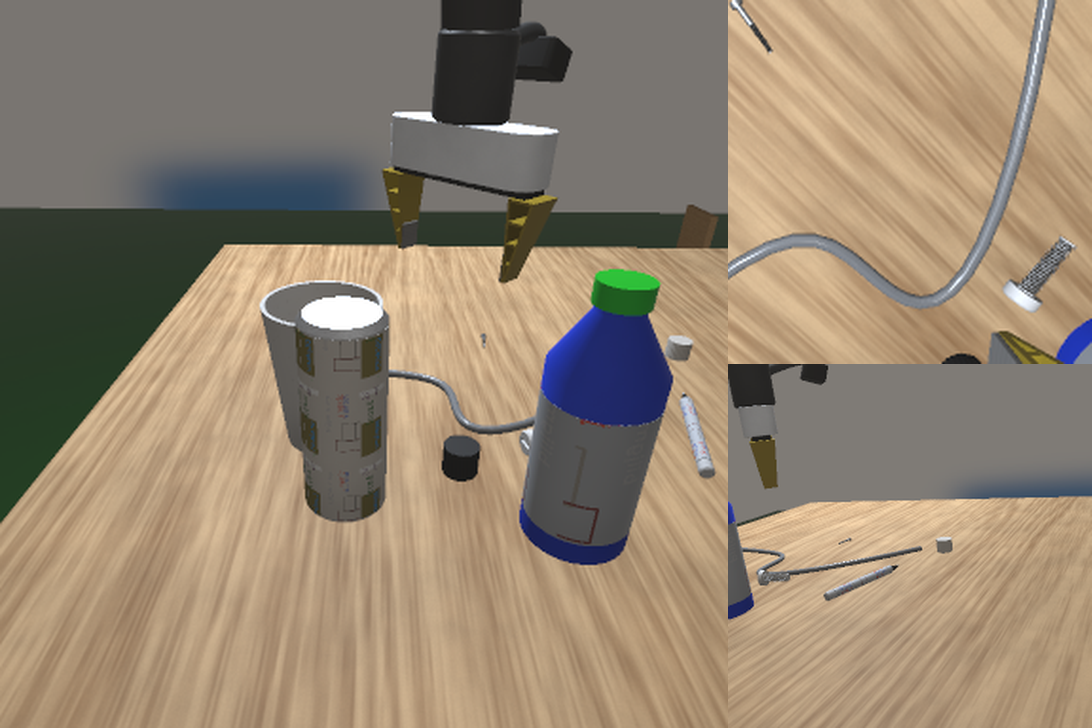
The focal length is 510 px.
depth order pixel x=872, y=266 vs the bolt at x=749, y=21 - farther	pixel x=872, y=266
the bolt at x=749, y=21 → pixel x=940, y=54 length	86 mm
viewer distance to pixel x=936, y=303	264 mm
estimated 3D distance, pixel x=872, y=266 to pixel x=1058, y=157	102 mm
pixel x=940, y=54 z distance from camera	243 mm
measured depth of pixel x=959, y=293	273 mm
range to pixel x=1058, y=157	266 mm
